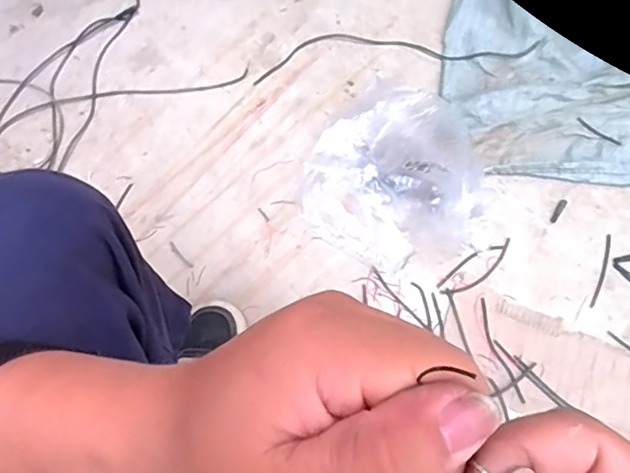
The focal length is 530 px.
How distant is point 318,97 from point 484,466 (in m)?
0.778

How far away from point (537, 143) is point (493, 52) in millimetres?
176

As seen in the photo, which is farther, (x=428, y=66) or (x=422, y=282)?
(x=428, y=66)

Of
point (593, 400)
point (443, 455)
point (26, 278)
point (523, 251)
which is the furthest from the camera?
point (523, 251)

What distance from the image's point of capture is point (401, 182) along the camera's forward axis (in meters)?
0.736

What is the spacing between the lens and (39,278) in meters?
0.274

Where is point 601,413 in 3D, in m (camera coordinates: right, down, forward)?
(0.370, 0.229, 0.686)

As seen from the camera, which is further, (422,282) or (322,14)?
(322,14)

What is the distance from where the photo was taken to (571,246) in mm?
769

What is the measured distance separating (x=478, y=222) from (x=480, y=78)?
0.885ft

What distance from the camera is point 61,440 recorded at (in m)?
0.173

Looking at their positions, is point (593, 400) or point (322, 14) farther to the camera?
point (322, 14)

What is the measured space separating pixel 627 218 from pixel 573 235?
9.0 cm

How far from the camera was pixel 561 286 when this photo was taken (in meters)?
0.751

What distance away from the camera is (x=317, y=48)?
34.85 inches

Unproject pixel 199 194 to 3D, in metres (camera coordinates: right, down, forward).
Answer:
(-0.179, -0.065, 0.817)

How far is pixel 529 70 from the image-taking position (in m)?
0.853

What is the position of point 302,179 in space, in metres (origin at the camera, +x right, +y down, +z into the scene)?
(-0.019, -0.085, 0.783)

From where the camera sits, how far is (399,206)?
76.0 centimetres

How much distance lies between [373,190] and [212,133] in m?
0.277

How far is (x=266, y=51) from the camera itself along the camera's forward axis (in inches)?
34.71

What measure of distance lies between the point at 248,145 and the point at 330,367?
730 mm

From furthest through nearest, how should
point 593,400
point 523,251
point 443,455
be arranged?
1. point 523,251
2. point 593,400
3. point 443,455
